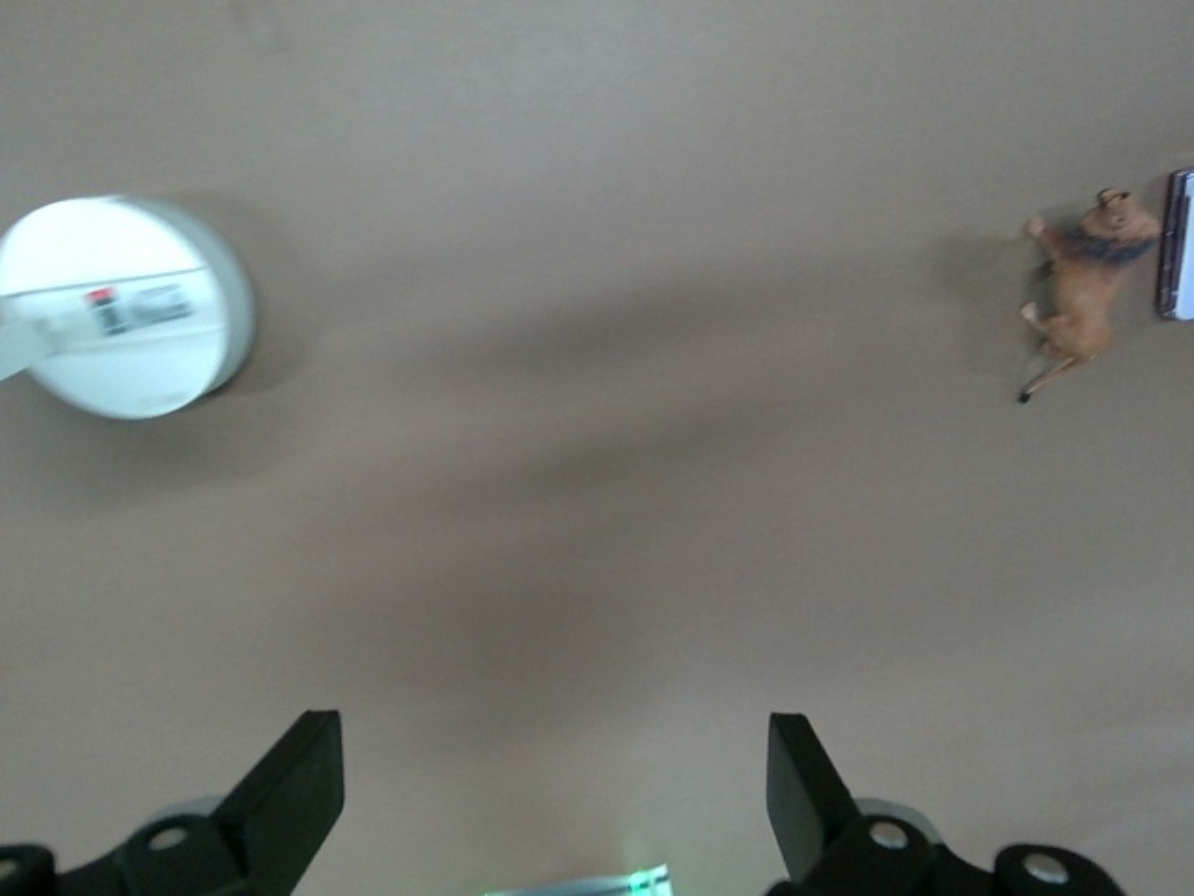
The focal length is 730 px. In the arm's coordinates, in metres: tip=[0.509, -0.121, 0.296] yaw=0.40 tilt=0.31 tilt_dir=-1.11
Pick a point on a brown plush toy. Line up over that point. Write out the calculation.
Brown plush toy: at (1092, 256)
Going straight down, the gripper lands at: (573, 368)
Gap right in the image ≈ 0.273 m
Gap up in the image ≈ 0.067 m
Image right, in the arm's axes = (cos(yaw), sin(yaw)) = (cos(0.40), sin(0.40)) = (0.921, 0.389)
Image up, in the arm's axes = (-sin(yaw), cos(yaw)) = (-0.389, 0.921)
Move = gap right × image right + gap up × image up = 0.273 × (0.921, 0.389) + 0.067 × (-0.389, 0.921) = (0.225, 0.168) m
Goal = tip + move = (0.509, -0.121) + (0.225, 0.168) = (0.734, 0.047) m
Distance to move = √(0.225² + 0.168²) = 0.281 m
Already lined up (within 0.02 m)? 0.281 ≥ 0.02, so no
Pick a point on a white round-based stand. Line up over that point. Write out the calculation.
White round-based stand: at (125, 299)
Going straight down, the gripper lands at: (573, 368)
Gap right in the image ≈ -0.242 m
Gap up in the image ≈ 0.054 m
Image right, in the arm's axes = (cos(yaw), sin(yaw)) = (cos(0.40), sin(0.40)) = (0.921, 0.389)
Image up, in the arm's axes = (-sin(yaw), cos(yaw)) = (-0.389, 0.921)
Move = gap right × image right + gap up × image up = -0.242 × (0.921, 0.389) + 0.054 × (-0.389, 0.921) = (-0.244, -0.044) m
Goal = tip + move = (0.509, -0.121) + (-0.244, -0.044) = (0.265, -0.165) m
Distance to move = √((-0.244)² + (-0.044)²) = 0.248 m
Already lined up (within 0.02 m)? 0.248 ≥ 0.02, so no
